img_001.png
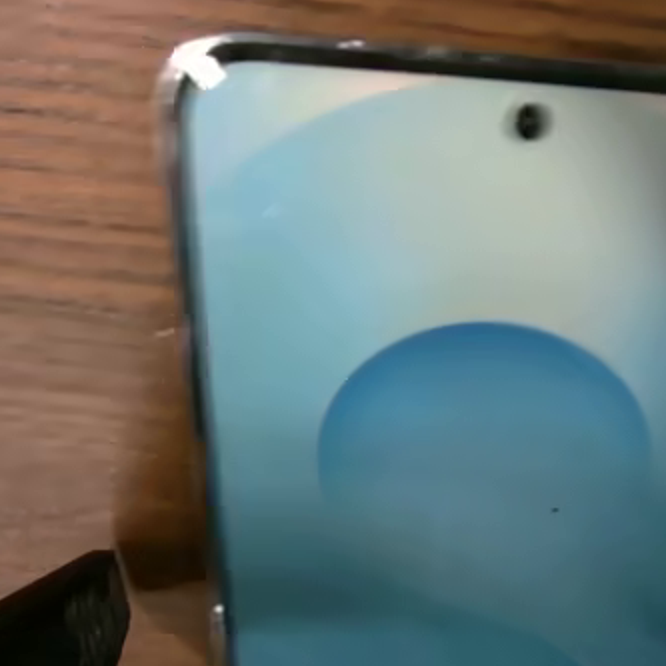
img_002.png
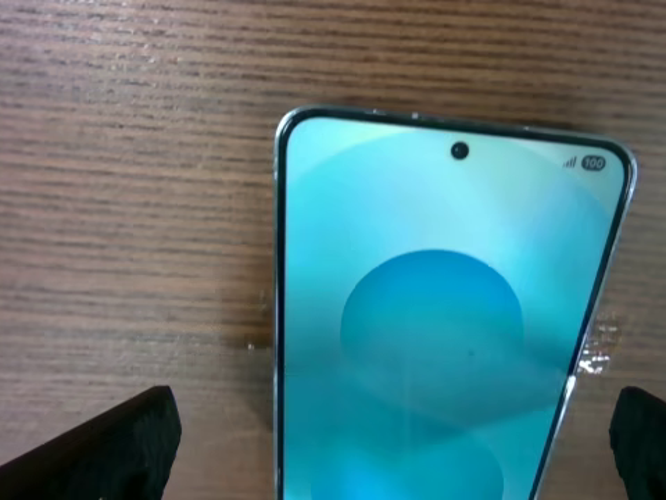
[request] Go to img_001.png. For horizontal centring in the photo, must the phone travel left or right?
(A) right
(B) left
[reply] B
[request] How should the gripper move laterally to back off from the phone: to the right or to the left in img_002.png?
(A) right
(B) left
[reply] B
